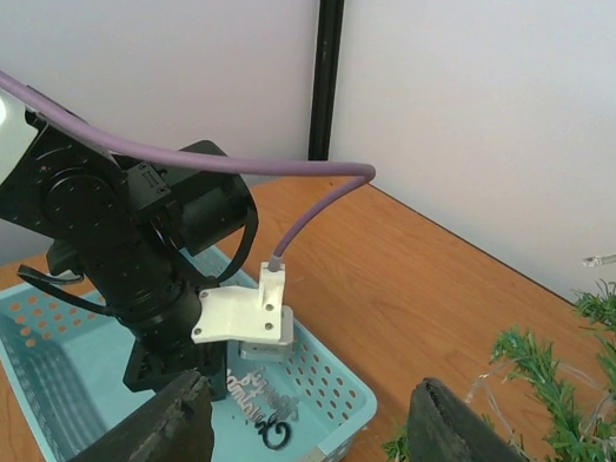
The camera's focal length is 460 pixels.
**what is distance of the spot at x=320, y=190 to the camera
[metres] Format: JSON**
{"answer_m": 0.778}

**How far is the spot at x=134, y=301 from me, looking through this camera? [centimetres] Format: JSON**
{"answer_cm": 31.7}

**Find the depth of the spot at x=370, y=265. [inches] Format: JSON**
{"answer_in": 24.5}

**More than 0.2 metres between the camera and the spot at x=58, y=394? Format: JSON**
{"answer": true}

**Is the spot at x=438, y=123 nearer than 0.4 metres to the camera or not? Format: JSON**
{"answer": false}

